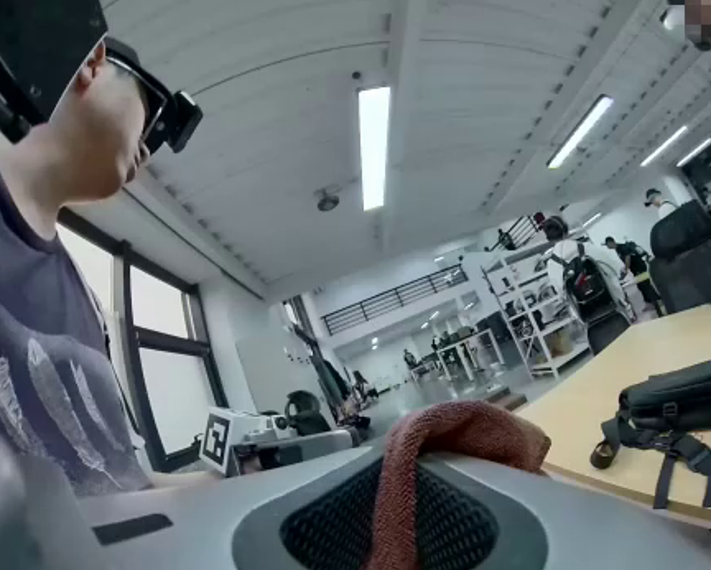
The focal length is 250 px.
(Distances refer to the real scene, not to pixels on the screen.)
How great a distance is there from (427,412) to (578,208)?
20.425ft

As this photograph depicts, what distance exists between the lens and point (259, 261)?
3224mm

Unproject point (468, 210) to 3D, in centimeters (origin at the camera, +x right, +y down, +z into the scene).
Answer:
(178.1, -127.3, 377.1)

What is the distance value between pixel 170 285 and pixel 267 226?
3.775ft

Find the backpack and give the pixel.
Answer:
(701, 392)

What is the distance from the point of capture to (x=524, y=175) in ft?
9.72

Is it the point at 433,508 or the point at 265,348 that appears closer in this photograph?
the point at 433,508

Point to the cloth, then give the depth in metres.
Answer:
(402, 526), 0.069 metres

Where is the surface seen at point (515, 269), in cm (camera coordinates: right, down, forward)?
(231.7, -30.2, 318.9)

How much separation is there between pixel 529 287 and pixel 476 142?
2.07 meters

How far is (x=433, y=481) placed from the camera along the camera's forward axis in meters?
0.07

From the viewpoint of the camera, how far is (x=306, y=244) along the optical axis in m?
3.31

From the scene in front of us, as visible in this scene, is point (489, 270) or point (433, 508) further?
point (489, 270)

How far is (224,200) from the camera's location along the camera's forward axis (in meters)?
2.21

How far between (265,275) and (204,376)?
5.751 ft

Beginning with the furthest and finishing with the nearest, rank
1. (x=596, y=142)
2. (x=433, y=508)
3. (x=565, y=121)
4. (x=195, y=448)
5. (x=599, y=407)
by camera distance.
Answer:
(x=596, y=142) > (x=565, y=121) > (x=195, y=448) > (x=599, y=407) > (x=433, y=508)

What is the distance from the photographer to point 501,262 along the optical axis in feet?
11.01

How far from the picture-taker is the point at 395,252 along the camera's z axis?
3885 millimetres

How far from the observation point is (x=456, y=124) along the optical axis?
87.40 inches
